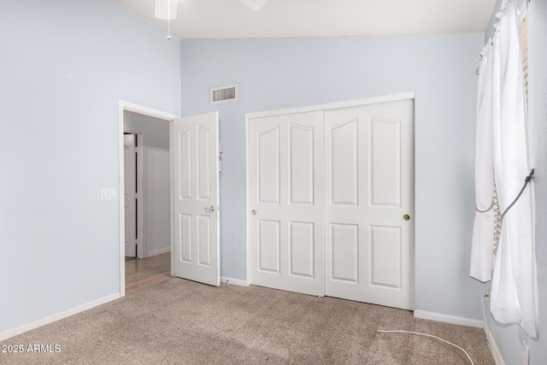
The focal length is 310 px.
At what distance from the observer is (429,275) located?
275 centimetres

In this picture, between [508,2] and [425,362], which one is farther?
[425,362]

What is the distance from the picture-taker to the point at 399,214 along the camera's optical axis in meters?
2.94

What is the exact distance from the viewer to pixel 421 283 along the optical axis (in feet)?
9.13

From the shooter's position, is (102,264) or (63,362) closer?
(63,362)

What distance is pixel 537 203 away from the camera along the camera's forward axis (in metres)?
1.33

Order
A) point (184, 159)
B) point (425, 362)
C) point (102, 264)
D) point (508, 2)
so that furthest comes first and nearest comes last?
point (184, 159) → point (102, 264) → point (425, 362) → point (508, 2)

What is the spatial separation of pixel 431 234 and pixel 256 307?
1.75 m

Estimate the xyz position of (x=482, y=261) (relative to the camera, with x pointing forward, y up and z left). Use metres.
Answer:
(2.05, -0.52, -1.39)

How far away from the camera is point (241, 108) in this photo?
12.1ft

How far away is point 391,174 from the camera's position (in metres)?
2.96

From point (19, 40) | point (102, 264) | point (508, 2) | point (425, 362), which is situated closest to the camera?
point (508, 2)

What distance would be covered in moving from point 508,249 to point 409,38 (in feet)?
6.97

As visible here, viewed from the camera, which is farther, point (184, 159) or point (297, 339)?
point (184, 159)

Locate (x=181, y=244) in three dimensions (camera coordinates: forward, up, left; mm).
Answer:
(3945, -786, 1173)

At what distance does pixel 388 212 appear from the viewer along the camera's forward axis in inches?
117

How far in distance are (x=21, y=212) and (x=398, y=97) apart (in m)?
3.39

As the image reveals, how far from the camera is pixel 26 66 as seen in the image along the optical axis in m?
2.54

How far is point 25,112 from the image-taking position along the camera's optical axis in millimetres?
2527

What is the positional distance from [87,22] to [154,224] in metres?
3.25

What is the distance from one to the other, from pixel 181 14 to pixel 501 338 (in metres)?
3.91

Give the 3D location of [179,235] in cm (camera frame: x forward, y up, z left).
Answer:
(398, -68, 122)

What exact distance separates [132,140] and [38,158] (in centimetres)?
265
